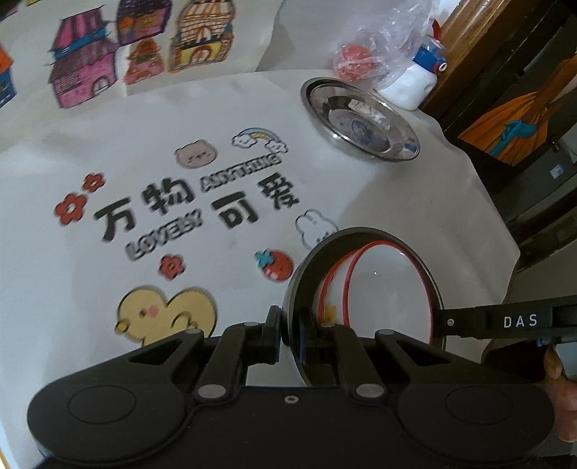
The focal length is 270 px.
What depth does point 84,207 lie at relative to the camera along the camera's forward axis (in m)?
0.173

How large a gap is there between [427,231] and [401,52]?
286 millimetres

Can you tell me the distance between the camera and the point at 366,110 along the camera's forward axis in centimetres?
34.5

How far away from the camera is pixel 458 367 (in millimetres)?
61

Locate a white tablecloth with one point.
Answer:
(108,151)

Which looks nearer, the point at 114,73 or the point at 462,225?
the point at 114,73

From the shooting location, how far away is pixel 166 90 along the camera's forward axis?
25.9 centimetres

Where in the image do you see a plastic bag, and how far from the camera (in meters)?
[364,57], 0.353 meters

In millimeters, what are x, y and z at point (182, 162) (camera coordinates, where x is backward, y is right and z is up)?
(-225, -99, 80)

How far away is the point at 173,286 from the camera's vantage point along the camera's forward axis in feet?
0.586

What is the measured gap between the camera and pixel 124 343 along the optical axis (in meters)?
0.149

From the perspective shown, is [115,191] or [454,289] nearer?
[115,191]

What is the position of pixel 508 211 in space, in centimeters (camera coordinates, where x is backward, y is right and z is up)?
(-146.4, 157.2, 27.1)

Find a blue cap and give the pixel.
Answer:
(426, 59)

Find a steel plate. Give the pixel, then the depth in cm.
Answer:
(307, 277), 14.5 cm

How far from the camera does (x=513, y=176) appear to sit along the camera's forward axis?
105.0 cm

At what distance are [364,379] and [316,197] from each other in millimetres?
215

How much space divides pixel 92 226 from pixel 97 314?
0.233 feet

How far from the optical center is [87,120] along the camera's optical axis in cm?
20.3

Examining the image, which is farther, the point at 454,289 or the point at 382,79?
the point at 382,79

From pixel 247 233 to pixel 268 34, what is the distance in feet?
0.944
